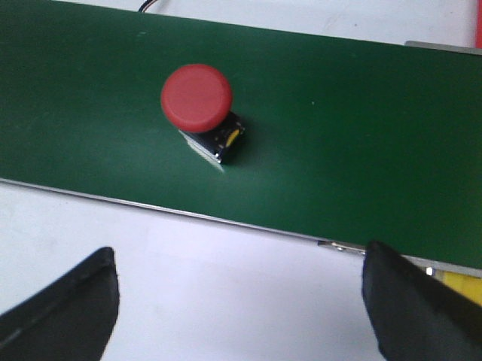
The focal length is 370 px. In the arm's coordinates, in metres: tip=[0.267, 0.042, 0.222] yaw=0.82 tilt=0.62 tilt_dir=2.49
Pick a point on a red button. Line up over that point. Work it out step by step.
Red button: at (196, 94)
Going straight down, the gripper lands at: (265, 269)
Offset right in the image: about -0.029 m
Offset up in the image: about 0.091 m
Image right, in the arm's axes = (cos(yaw), sin(yaw)) = (cos(0.82), sin(0.82)) = (0.682, 0.731)
Image up, in the arm's axes = (-sin(yaw), cos(yaw)) = (-0.731, 0.682)
Move = offset right * image right + offset up * image up = -0.029 * (0.682, 0.731) + 0.091 * (-0.731, 0.682) = (-0.086, 0.041) m
Goal = tip + move = (0.267, 0.042) + (-0.086, 0.041) = (0.181, 0.083) m
Distance to move = sqrt((-0.086)^2 + 0.041^2) = 0.095 m
Already lined up (within 0.02 m)? 0.095 >= 0.02, so no
